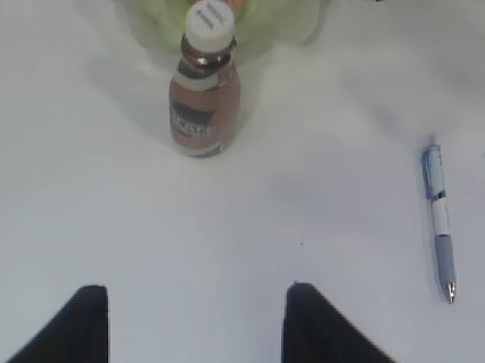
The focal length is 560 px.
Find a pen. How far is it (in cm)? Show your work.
Position in the image: (432, 155)
Opposite edges: (430, 145), (451, 303)
Size in pixels = √((451 - 430)² + (303 - 145)²) = 159 px
True size ≈ 13.6 cm
Distance from the camera = focal length · true size / size in pixels = 560 · 13.6 / 159 = 47.9 cm
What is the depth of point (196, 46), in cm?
36.6
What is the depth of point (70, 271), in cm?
46.1
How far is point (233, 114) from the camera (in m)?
0.45
